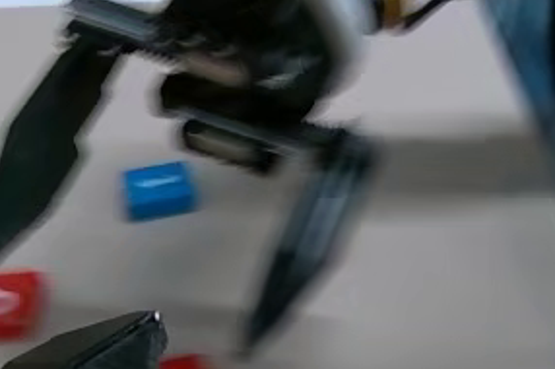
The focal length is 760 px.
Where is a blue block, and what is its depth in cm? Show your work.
Pixel: (160, 189)
Opposite edges: (124, 197), (191, 186)
Apparent span = sqrt((191 - 124)^2 + (197 - 186)^2) = 68 px
Real span ≈ 2.9 cm
Depth = focal length * real span / apparent span = 760 * 2.9 / 68 = 32.4 cm
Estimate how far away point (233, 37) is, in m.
0.221
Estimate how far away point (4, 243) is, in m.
0.218
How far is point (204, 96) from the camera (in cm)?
24.6
